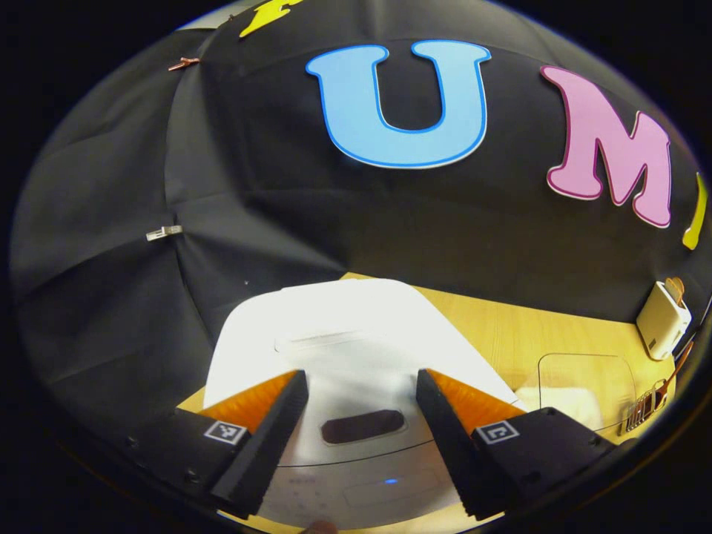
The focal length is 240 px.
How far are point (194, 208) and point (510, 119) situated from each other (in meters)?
0.751

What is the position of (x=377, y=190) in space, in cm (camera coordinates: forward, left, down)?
(43.7, -4.2, -16.7)

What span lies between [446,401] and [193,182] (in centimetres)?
73.0

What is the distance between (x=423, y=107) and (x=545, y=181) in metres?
0.246

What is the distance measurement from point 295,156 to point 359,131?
160 millimetres

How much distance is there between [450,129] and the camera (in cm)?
30.0

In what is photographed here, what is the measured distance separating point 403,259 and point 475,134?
34.3 centimetres

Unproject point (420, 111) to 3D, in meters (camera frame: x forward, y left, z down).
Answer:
(0.300, -0.104, -0.291)

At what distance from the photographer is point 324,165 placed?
44.2 cm

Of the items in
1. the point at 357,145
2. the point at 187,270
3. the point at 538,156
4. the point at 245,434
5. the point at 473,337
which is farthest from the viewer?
the point at 187,270

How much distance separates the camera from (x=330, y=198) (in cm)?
49.1

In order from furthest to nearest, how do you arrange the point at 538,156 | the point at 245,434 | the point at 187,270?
the point at 187,270 > the point at 538,156 > the point at 245,434

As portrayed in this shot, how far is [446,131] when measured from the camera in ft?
1.001

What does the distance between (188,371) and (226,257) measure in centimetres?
44.4

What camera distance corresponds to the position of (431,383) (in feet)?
0.400

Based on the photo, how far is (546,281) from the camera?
397 millimetres

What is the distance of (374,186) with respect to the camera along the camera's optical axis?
433 mm

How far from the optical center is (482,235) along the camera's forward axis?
40.7 cm

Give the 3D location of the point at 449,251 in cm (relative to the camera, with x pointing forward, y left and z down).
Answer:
(46.7, -19.5, -3.7)

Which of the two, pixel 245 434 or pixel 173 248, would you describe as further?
pixel 173 248

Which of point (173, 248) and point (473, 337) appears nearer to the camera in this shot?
point (473, 337)

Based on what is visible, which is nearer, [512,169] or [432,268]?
[512,169]

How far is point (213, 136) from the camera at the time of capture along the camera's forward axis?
0.471m
